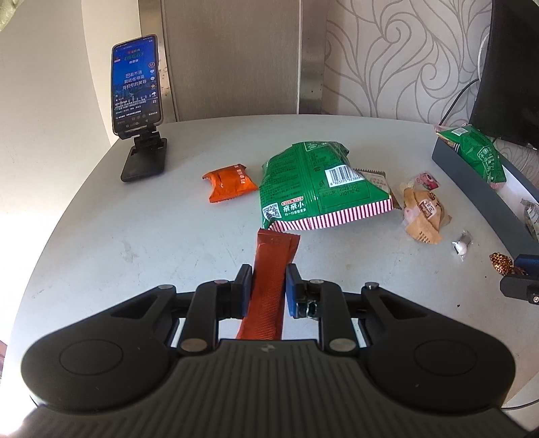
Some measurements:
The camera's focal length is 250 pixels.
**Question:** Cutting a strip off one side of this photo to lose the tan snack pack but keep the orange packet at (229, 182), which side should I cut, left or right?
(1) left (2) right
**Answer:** (2)

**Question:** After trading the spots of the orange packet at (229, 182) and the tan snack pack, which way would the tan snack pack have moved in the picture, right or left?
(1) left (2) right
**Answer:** (1)

